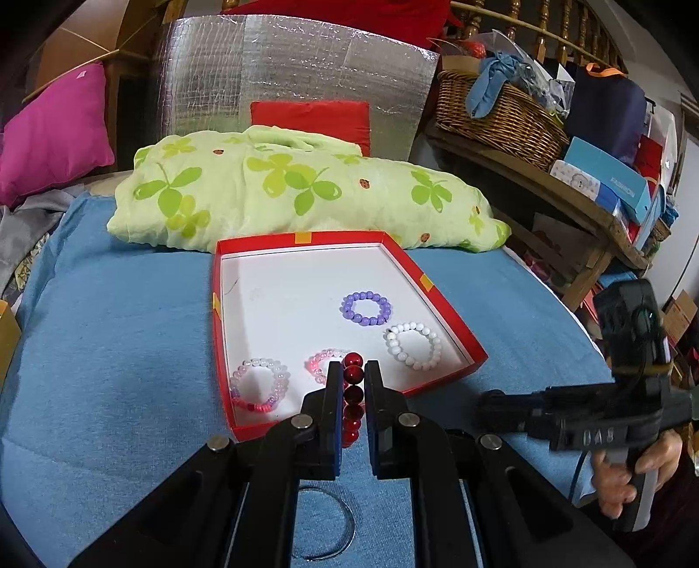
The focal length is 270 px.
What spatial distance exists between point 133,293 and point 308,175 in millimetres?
306

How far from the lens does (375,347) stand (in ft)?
0.934

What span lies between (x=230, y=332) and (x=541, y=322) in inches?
19.61

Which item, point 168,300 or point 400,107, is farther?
point 400,107

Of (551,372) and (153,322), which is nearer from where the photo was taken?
(153,322)

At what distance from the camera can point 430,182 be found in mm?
464

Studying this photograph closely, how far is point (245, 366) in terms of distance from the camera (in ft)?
0.765

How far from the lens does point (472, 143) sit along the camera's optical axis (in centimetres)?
69.5

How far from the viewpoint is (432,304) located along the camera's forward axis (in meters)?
0.349

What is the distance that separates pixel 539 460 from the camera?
0.201m

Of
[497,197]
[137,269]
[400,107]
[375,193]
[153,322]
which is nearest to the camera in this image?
[153,322]

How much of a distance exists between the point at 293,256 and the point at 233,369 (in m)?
0.199

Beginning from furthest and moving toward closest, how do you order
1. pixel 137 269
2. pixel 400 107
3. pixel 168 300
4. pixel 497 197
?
pixel 497 197 → pixel 400 107 → pixel 137 269 → pixel 168 300

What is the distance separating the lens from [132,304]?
0.255 m

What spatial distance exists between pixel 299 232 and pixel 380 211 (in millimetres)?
139

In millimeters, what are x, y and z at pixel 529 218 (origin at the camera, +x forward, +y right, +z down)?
(825, 688, -312)

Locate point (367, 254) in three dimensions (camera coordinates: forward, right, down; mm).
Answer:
(419, 28, -71)

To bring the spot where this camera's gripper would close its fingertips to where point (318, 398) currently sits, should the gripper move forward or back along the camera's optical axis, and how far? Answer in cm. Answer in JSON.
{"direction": "back", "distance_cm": 3.3}

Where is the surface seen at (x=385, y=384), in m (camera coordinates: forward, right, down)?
(0.252, 0.035, 0.082)

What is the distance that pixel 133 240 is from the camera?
0.979 feet

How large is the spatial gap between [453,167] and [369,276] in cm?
97.4

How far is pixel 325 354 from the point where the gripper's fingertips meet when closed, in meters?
0.137

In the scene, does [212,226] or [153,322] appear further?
[212,226]

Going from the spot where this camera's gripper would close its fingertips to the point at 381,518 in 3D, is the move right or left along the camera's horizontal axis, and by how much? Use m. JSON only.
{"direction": "right", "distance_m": 0.025}

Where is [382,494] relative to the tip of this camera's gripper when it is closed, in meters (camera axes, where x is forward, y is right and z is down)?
(0.041, 0.027, 0.120)

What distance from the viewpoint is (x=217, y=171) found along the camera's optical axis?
33.1cm

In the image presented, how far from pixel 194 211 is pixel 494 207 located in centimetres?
103.7
